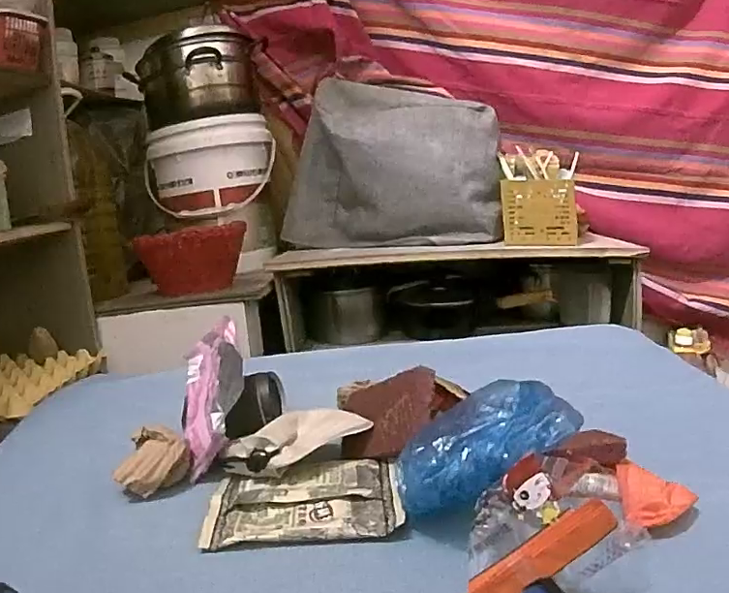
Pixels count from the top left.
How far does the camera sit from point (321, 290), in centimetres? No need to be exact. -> 128
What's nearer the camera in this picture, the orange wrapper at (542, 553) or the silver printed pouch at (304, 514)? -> orange wrapper
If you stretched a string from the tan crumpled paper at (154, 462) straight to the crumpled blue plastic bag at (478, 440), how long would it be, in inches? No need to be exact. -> 9
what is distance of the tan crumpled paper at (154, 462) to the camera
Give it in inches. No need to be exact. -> 15
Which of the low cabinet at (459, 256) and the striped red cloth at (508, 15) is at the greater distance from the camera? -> striped red cloth
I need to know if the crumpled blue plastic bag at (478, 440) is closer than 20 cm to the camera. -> no
